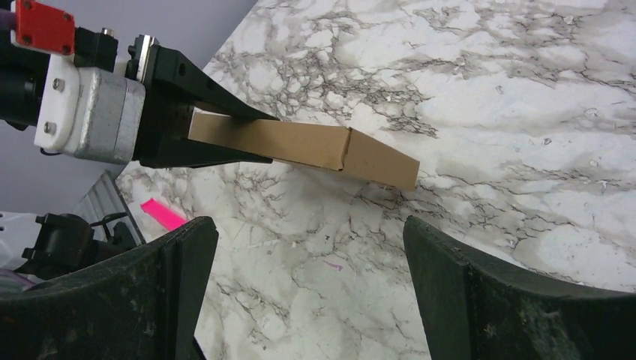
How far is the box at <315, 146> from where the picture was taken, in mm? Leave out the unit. 235
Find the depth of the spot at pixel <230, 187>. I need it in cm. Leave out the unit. 50.3
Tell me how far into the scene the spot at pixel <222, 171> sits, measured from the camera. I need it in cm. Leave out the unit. 52.9
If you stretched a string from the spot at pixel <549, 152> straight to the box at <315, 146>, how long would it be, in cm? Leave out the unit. 22.9
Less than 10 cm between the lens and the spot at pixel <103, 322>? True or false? True.
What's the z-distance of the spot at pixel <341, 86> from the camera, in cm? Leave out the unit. 47.4
